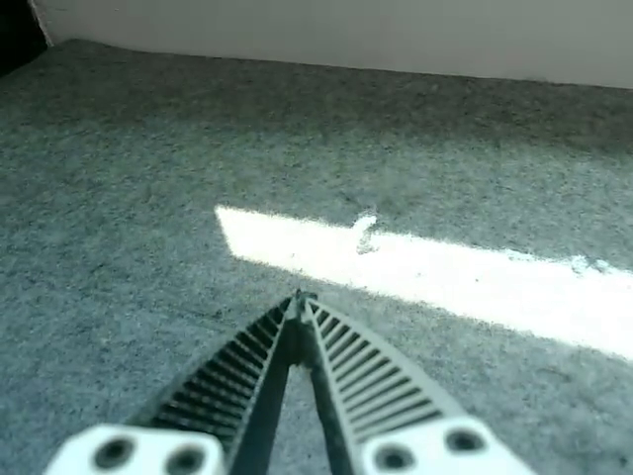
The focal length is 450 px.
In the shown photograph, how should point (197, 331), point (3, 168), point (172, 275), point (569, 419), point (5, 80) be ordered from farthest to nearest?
point (5, 80)
point (3, 168)
point (172, 275)
point (197, 331)
point (569, 419)

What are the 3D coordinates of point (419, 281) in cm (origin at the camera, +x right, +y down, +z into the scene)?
(5.8, 2.5, 25.0)

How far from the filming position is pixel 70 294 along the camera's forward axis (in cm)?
25.9

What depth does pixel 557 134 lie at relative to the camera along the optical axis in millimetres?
337

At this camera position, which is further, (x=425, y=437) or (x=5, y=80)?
(x=5, y=80)

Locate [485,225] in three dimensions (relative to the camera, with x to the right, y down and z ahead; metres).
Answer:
(0.104, -0.008, 0.277)

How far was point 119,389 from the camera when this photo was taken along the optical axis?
21.8 centimetres

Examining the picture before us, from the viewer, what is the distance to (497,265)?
0.25 m

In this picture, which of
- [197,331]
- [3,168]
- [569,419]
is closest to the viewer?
[569,419]

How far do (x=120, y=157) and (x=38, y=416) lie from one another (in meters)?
0.20

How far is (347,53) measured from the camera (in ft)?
1.39

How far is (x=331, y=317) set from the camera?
11.8 cm

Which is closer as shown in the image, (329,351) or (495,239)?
(329,351)

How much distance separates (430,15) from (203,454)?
0.40 m

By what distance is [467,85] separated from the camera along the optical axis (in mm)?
392

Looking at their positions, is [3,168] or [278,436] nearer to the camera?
[278,436]

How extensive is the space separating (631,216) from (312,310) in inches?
9.76

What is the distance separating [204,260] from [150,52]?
1.021 feet

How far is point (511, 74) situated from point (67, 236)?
0.38 m

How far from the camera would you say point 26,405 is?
21.5cm

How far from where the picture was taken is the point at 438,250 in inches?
10.41

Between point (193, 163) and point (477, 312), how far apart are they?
0.742 feet

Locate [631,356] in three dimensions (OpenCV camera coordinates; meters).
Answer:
(0.150, 0.057, 0.213)
